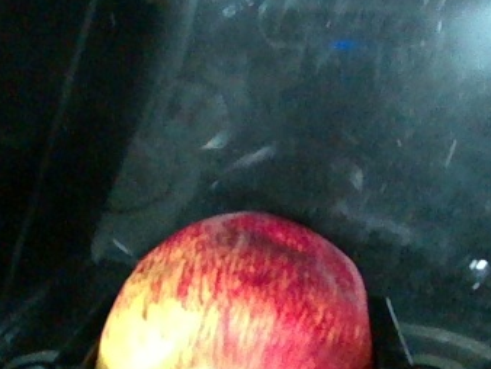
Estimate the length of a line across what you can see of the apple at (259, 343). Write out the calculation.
Actual size: about 6.0 cm
Edge pixels: (100, 343), (371, 343)
Apparent size = 371 - 100 = 271 px
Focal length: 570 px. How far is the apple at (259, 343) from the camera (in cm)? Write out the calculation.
Depth = focal length * actual size / apparent size = 570 * 6.0 / 271 = 12.6 cm
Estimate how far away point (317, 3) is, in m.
0.171
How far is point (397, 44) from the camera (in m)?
0.170
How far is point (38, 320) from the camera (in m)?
0.207
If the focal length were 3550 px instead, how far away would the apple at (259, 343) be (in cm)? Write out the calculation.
Depth = focal length * actual size / apparent size = 3550 * 6.0 / 271 = 78.6 cm
